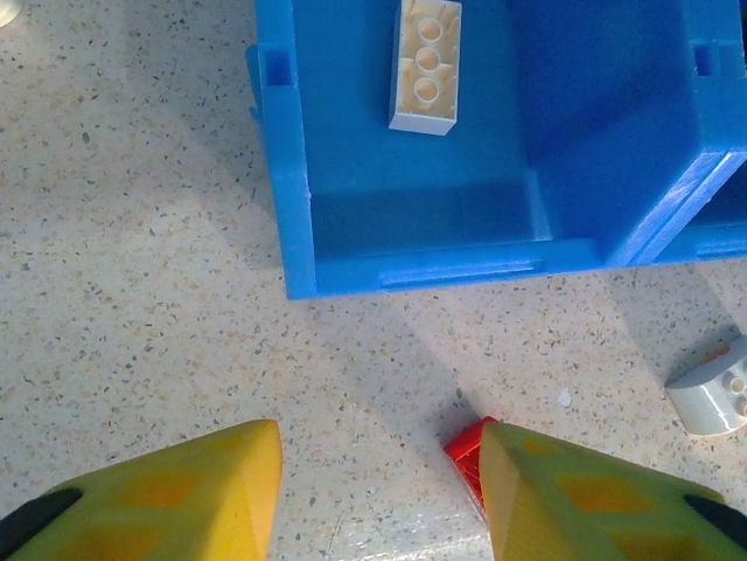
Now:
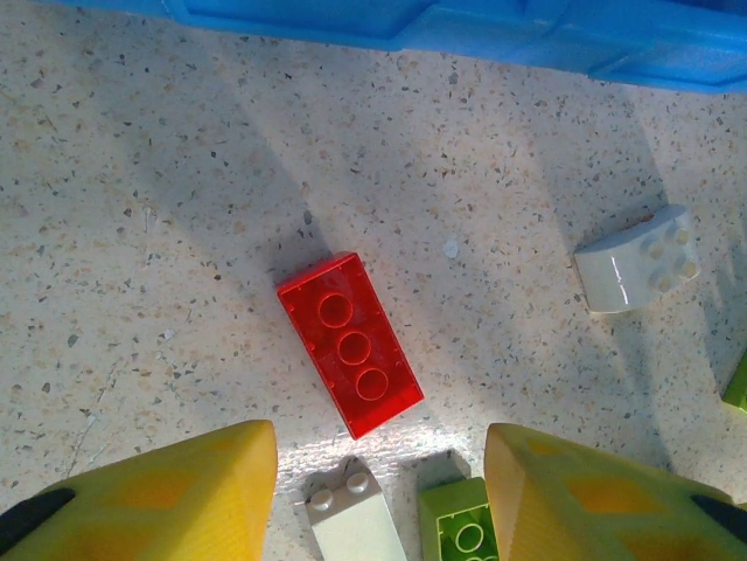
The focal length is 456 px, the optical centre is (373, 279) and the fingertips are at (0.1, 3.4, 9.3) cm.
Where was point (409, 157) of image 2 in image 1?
[525, 337]
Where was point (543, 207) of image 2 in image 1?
[633, 355]
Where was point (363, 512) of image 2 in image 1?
out of view
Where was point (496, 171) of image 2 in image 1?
[591, 334]
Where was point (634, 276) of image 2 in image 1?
[721, 404]
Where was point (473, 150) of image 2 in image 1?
[571, 322]
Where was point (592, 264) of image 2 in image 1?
[682, 395]
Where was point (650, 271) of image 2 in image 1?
[735, 401]
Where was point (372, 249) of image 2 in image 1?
[507, 409]
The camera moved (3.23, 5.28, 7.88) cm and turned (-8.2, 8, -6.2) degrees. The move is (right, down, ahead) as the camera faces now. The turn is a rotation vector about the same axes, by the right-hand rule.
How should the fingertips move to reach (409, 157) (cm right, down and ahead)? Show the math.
Match in image 1: (525, 337)
Lens distortion: small
Without the rotation = (525, 337) rotated by (8.2, -8, 6.2) degrees = (453, 283)
Parallax in y = 283 - 157 = 126 px
Pixels from centre = 283 - 279 = 4 px
Depth = (focal length * move down - pixels from centre * move ahead) / parallax = (456 * 5.28 - 4 * 7.88) / 126 = (2407.68 - 31.52) / 126 = 2376.16 / 126 = 18.9 cm
Right of the camera = (x - centre x) * depth / focal length = (409 - 373) * 18.9 / 456 = 1.5 cm
Down from the camera = (y - centre y) * depth / focal length = (157 - 279) * 18.9 / 456 = -5.1 cm
From the fingertips = (right, down, depth) - fingertips = (1.5, -5.1, 18.9) - (0.1, 3.4, 9.3) = (1.4, -8.5, 9.6) cm
Between the fingers? no
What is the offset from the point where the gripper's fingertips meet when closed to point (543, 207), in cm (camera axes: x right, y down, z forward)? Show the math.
Match in image 1: (633, 355)
Lens distortion: small
Without the rotation = (633, 355) rotated by (8.2, -8, 6.2) degrees = (546, 308)
Parallax in y = 308 - 207 = 101 px
Pixels from centre = 308 - 279 = 29 px
Depth = (focal length * move down - pixels from centre * move ahead) / parallax = (456 * 5.28 - 29 * 7.88) / 101 = (2407.68 - 228.52) / 101 = 2179.16 / 101 = 21.6 cm
Right of the camera = (x - centre x) * depth / focal length = (543 - 373) * 21.6 / 456 = 8.1 cm
Down from the camera = (y - centre y) * depth / focal length = (207 - 279) * 21.6 / 456 = -3.4 cm
From the fingertips = (right, down, depth) - fingertips = (8.1, -3.4, 21.6) - (0.1, 3.4, 9.3) = (8.0, -6.8, 12.3) cm
Between the fingers? no
